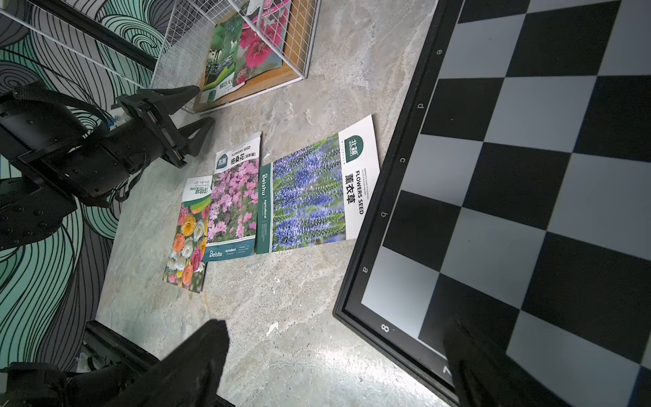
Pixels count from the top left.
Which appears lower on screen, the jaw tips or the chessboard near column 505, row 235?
the jaw tips
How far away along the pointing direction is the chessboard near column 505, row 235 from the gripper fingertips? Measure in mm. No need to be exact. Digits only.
42
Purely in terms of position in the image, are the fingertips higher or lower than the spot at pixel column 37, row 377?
higher
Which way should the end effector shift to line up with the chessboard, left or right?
right
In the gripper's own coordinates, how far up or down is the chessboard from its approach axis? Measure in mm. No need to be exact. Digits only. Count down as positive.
-16
